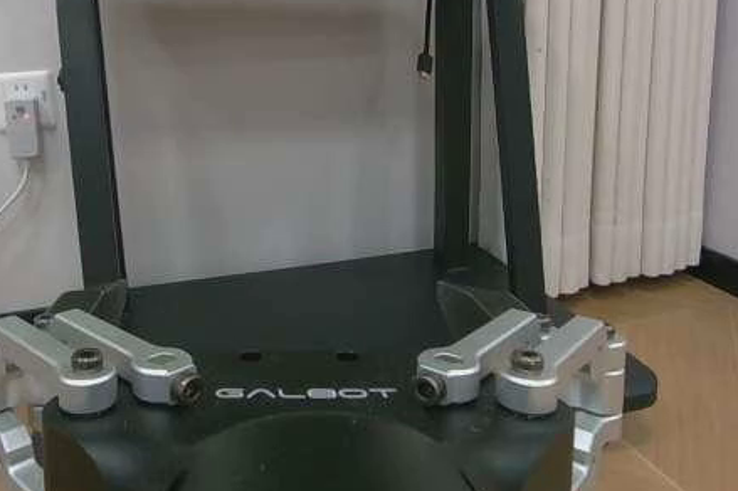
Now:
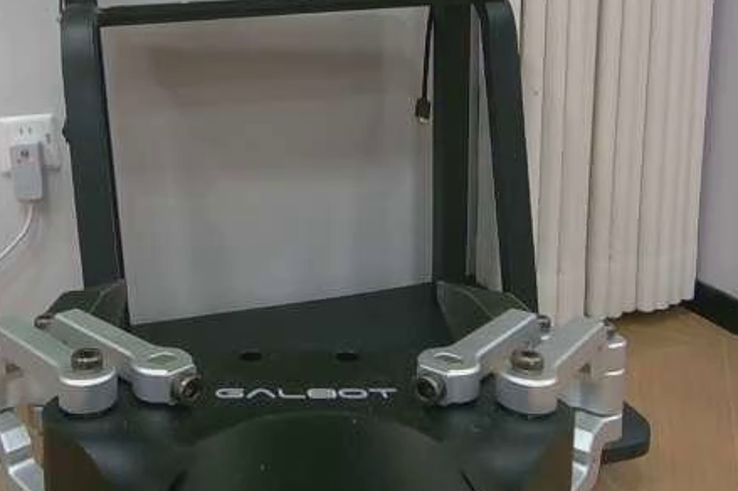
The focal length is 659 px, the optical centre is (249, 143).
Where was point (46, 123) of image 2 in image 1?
[41, 80]
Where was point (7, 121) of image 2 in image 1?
[2, 78]
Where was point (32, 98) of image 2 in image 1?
[28, 55]
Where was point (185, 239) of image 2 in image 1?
[183, 201]
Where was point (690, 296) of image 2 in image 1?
[695, 262]
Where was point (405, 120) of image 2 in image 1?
[406, 80]
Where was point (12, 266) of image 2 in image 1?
[7, 227]
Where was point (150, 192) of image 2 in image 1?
[148, 152]
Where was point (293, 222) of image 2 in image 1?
[293, 186]
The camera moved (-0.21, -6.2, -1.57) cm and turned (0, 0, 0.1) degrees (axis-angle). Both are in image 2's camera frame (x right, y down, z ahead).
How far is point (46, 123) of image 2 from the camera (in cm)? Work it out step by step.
Same point in image 1: (41, 80)
Lens distortion: small
With the camera's turn undone = (41, 80) rotated by (0, 0, -0.1) degrees = (41, 80)
Shift in y = 80 - 123 = -43 px
Pixels from centre = 80 - 143 = -63 px
Depth = (focal length * move down - pixels from centre * move ahead) / shift = (659 * (-6.2) - (-63) * (-1.57)) / (-43) = (-4085.8 - 98.91) / (-43) = -4184.71 / (-43) = 97.3 cm
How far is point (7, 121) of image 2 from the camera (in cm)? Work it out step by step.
Same point in image 1: (2, 78)
Lens distortion: small
With the camera's turn undone = (2, 78) rotated by (0, 0, -0.1) degrees = (2, 78)
Shift in y = 78 - 121 = -43 px
Pixels from centre = 78 - 143 = -65 px
Depth = (focal length * move down - pixels from centre * move ahead) / shift = (659 * (-6.2) - (-65) * (-1.57)) / (-43) = (-4085.8 - 102.05) / (-43) = -4187.85 / (-43) = 97.4 cm
